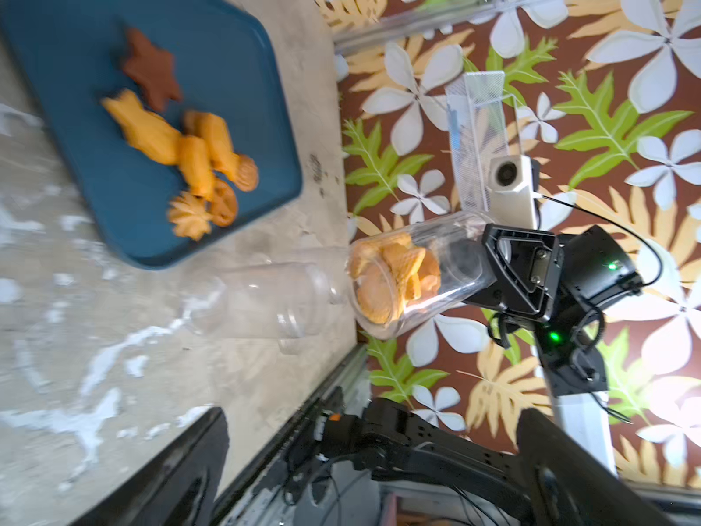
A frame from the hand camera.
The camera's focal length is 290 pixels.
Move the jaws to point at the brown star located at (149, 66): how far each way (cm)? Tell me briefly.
17.9 cm to the left and 11.1 cm up.

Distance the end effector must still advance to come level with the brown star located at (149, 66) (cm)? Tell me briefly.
Close to 21.3 cm.

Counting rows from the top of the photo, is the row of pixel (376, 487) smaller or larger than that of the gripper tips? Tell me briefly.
The row number is larger for pixel (376, 487).

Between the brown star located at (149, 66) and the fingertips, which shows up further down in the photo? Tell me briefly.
The fingertips are further down in the photo.

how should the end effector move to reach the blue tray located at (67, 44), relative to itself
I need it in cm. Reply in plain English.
Looks like 20.8 cm to the left, 12.0 cm up and 17.8 cm forward.

